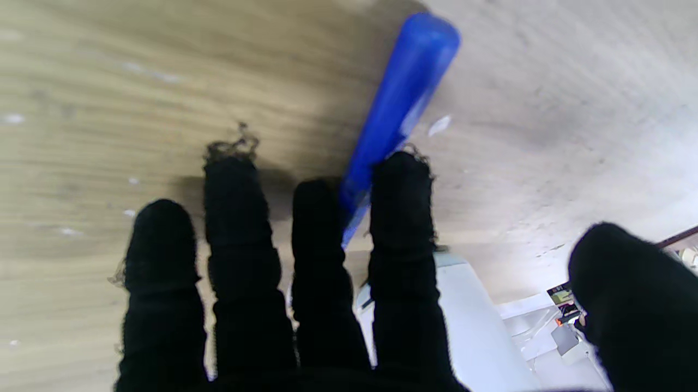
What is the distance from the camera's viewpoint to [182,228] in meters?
0.087

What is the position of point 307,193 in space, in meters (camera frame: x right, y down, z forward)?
(-0.011, -0.002, 0.102)

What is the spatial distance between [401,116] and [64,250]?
12.3 cm

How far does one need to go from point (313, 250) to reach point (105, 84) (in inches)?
2.67

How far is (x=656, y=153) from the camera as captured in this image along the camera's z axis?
0.182 m

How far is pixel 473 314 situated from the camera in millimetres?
192

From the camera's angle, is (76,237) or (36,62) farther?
(76,237)

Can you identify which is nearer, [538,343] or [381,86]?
[381,86]

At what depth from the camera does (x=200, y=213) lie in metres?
0.107

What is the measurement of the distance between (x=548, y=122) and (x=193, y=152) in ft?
0.434

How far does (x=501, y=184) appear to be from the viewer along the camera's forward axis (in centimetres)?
15.8

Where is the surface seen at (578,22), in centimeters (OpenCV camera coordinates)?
(6.6, -5.0, 8.1)

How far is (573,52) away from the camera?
0.091 metres

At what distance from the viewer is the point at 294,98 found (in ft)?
0.251

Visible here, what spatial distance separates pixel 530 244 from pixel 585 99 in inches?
8.86

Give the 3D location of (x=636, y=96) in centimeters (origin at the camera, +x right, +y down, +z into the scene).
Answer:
(12.3, -4.3, 12.2)

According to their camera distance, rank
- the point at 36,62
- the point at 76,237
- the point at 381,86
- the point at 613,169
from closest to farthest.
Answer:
1. the point at 36,62
2. the point at 381,86
3. the point at 76,237
4. the point at 613,169

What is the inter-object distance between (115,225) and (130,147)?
0.040 m

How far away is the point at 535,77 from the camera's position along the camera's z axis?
96 mm

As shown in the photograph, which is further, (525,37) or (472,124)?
(472,124)

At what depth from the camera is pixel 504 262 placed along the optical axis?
0.341 m

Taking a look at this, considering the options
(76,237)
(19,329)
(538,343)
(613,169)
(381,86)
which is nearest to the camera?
(381,86)
